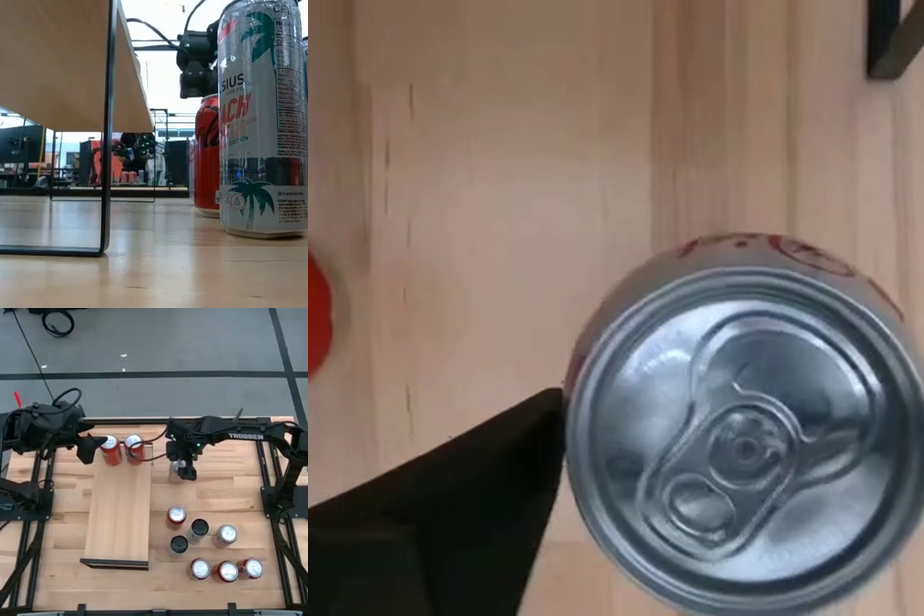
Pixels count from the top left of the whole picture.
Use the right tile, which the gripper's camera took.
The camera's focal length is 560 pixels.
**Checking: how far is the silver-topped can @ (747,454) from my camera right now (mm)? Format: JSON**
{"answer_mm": 90}

